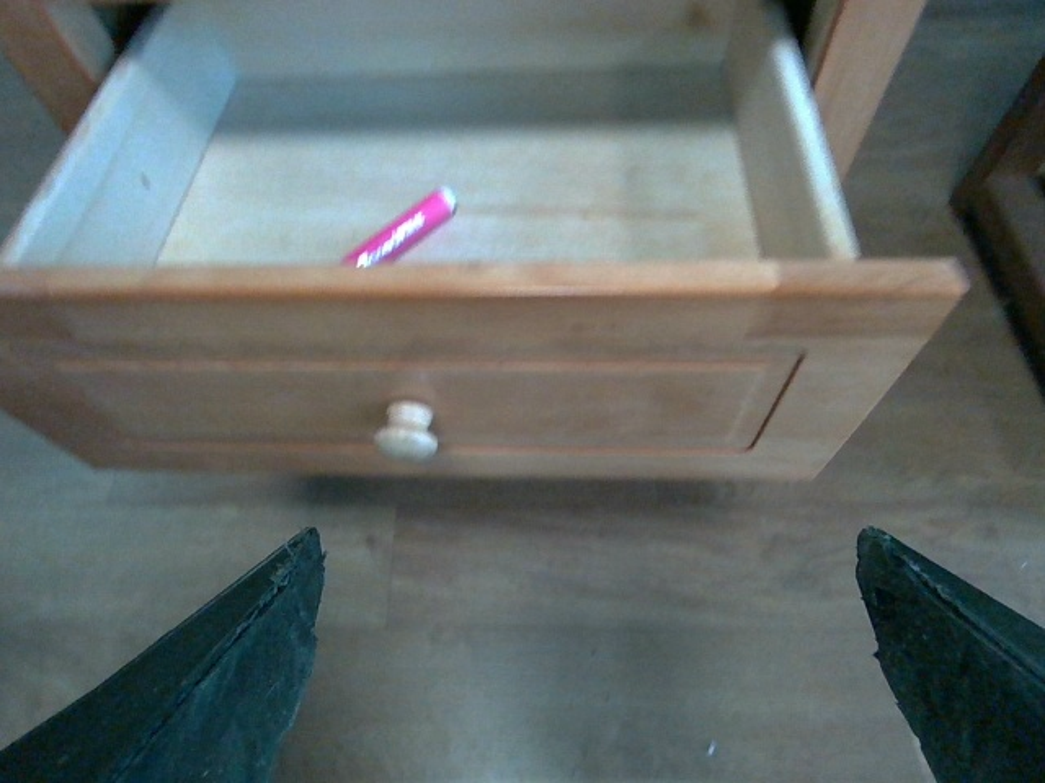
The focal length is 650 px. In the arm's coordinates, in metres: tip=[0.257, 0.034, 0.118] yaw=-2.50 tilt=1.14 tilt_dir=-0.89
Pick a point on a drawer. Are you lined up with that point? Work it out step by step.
Drawer: pixel (490, 351)
Spot straight below the gripper: below the image
Gap right in the image ≈ -0.027 m
Gap up in the image ≈ 0.105 m
Image right, in the arm's axes = (cos(yaw), sin(yaw)) = (cos(-2.50), sin(-2.50)) = (-0.801, -0.598)
Image up, in the arm's axes = (-sin(yaw), cos(yaw)) = (0.598, -0.801)
Move = gap right × image right + gap up × image up = -0.027 × (-0.801, -0.598) + 0.105 × (0.598, -0.801) = (0.084, -0.068) m
New position = tip + move = (0.257, 0.034) + (0.084, -0.068) = (0.341, -0.034) m
Length of the move = √(0.084² + (-0.068)²) = 0.108 m
Lined up (within 0.02 m)? 0.108 ≥ 0.02, so no
